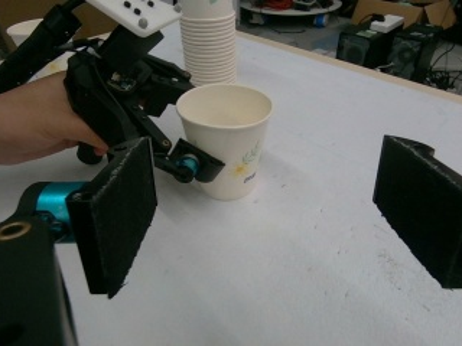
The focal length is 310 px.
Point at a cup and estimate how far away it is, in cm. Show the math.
Location: (223, 110)
Edges: (217, 84), (249, 190)
Size in the image = √((249 - 217)² + (190 - 84)²) = 111 px
Actual size ≈ 9.5 cm
Depth = focal length × actual size / size in the image = 310 × 9.5 / 111 = 26.5 cm
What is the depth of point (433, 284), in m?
0.21
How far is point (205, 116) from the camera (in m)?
0.27
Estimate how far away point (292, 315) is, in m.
0.20
